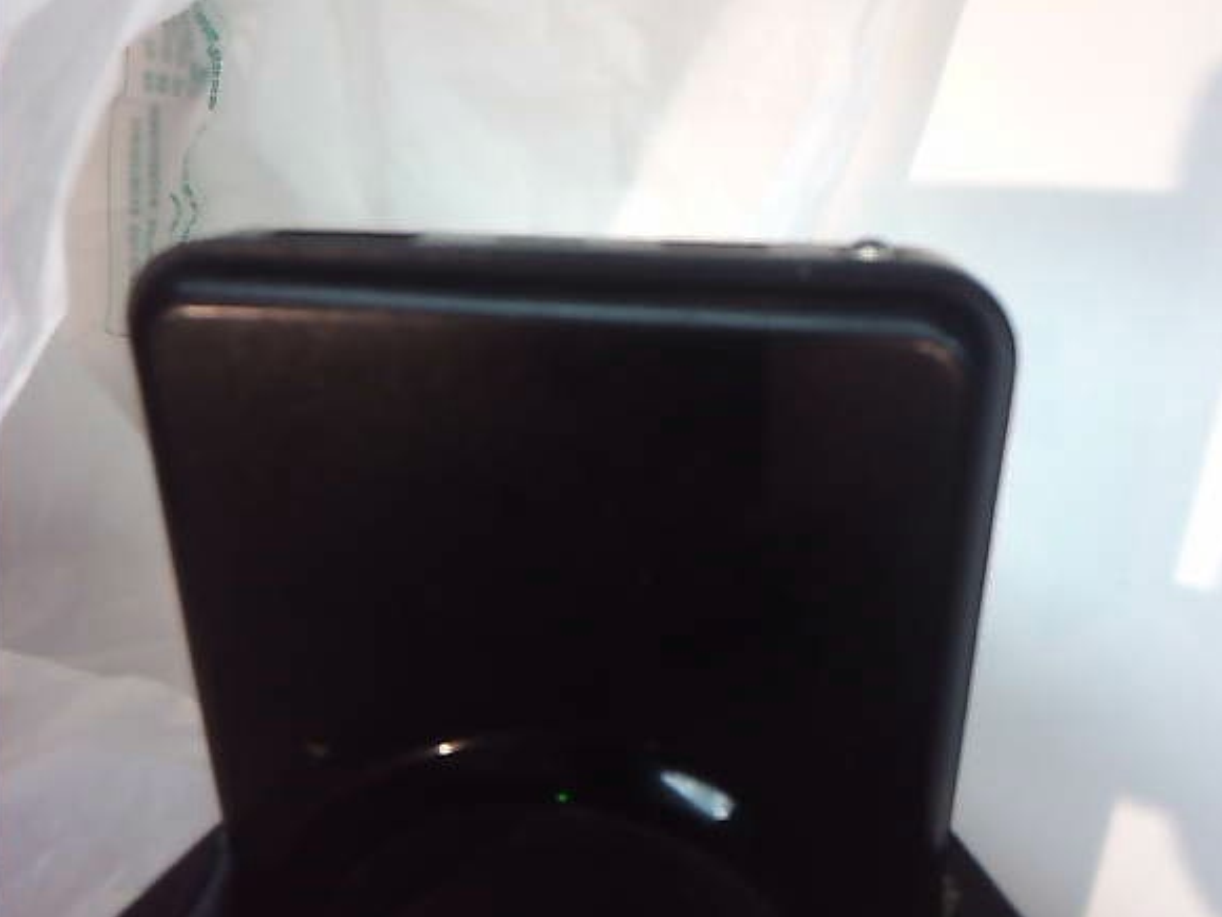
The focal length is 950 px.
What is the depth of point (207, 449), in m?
0.077
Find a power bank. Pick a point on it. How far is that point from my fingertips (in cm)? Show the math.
Where the fingertips would meet: pixel (583, 836), depth: about 9.6 cm
Power bank: pixel (566, 596), depth: about 7.8 cm
Ahead = object depth - fingertip depth = 7.8 - 9.6 = -1.8 cm
Right of the fingertips: about 0.0 cm
Down from the fingertips: about -2.6 cm
Straight-line distance = sqrt(ahead^2 + right^2 + down^2) = sqrt((-1.8)^2 + 0.0^2 + (-2.6)^2) = 3.2 cm
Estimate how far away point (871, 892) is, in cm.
8.5
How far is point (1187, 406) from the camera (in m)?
0.153
